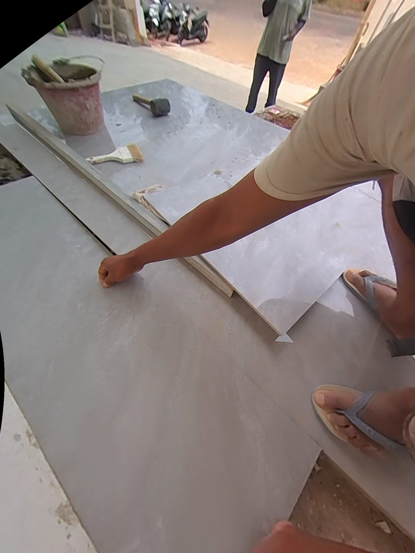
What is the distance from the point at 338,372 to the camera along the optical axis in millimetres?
472

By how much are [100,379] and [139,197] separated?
54.3 cm

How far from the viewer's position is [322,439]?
0.392 m

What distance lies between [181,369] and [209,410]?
97 millimetres

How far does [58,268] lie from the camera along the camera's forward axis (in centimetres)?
59.2

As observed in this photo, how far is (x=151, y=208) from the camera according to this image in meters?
0.662

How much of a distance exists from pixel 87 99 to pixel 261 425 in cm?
132.9

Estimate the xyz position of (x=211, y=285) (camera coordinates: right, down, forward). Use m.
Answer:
(0.012, 0.024, 0.561)

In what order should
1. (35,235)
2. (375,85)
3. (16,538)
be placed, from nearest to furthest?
(375,85) < (16,538) < (35,235)

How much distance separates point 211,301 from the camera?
534 mm

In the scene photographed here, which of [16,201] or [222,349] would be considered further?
[16,201]

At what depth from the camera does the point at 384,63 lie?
0.156 metres

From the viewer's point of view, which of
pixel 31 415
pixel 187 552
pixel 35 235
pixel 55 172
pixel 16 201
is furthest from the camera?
pixel 55 172

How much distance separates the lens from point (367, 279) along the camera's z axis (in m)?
0.567

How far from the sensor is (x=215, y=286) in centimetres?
55.9

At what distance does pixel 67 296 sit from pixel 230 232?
474 millimetres

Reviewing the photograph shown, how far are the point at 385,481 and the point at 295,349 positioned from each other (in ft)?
0.844

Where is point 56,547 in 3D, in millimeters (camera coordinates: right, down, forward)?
(-197, 352, 263)

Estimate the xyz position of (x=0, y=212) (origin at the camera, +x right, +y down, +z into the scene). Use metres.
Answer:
(-0.669, -0.207, 0.657)

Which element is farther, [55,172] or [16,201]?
[55,172]

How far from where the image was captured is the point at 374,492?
362mm

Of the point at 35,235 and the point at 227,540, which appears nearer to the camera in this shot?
the point at 227,540

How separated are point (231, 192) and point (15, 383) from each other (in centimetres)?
56.9
